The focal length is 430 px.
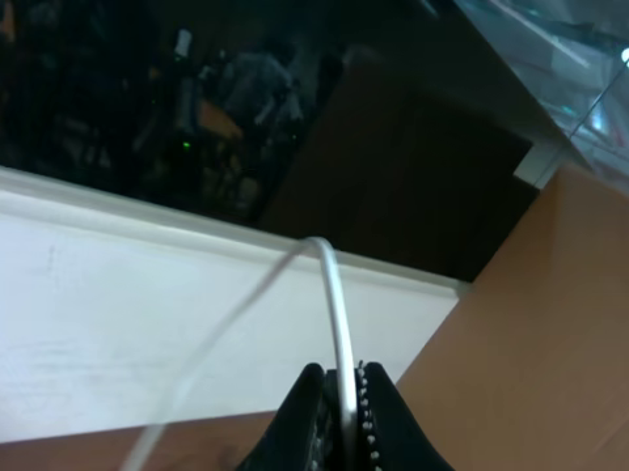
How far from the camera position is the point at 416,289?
92.9cm

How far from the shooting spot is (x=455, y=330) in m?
1.048

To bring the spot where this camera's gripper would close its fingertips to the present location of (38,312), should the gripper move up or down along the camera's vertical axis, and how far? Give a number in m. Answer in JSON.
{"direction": "down", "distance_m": 0.056}

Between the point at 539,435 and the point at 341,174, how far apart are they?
0.698m

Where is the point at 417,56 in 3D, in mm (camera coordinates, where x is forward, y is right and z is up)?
(654, 162, 280)

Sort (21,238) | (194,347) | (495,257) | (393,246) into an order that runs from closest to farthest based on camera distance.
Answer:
(21,238)
(194,347)
(393,246)
(495,257)

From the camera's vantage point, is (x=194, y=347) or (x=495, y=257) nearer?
(x=194, y=347)

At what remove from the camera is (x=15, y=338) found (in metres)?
0.521

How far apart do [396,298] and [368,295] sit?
0.094 meters

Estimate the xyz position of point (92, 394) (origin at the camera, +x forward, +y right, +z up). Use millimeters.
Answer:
(630, -318, -229)

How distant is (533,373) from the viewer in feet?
2.927

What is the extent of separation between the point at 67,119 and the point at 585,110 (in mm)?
1076

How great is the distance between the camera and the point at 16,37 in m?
0.420

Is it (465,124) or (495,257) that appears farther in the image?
(495,257)

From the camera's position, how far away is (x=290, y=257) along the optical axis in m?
0.670

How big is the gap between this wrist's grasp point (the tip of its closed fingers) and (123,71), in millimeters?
488

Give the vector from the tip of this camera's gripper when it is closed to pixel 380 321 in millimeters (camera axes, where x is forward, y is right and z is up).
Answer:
(824, 140, -153)

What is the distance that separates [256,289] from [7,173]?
1.143 ft

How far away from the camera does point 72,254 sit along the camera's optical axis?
1.631 feet

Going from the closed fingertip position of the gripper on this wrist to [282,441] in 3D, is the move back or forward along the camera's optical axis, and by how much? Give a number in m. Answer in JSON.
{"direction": "back", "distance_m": 0.034}

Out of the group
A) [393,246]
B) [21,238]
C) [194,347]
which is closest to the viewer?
[21,238]

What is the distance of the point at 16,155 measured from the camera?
46.8 centimetres

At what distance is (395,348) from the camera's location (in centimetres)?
103.1

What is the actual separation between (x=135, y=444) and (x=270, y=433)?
2.466ft

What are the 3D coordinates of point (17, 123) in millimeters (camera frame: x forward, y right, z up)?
(455, -303, 115)

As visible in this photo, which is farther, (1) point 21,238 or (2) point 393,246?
(2) point 393,246

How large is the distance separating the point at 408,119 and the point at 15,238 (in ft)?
1.881
